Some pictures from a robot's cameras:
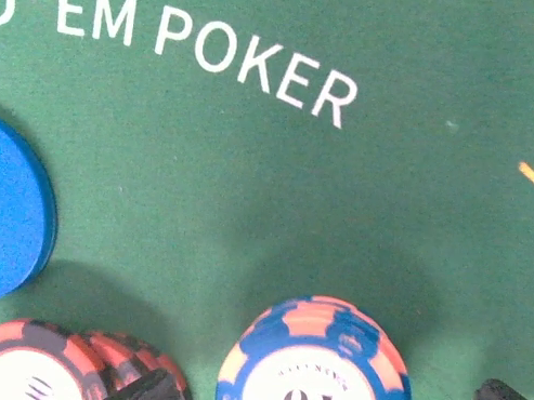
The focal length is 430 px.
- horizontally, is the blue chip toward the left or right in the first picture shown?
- left
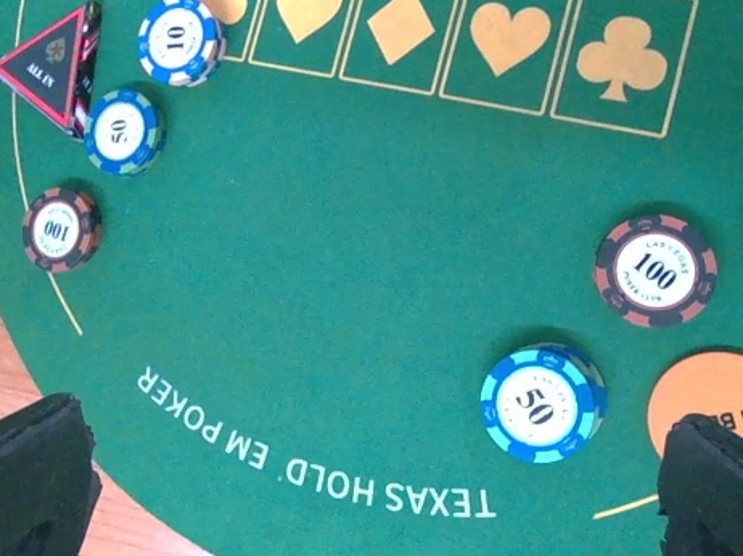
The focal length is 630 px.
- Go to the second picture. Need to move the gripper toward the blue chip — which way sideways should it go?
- right
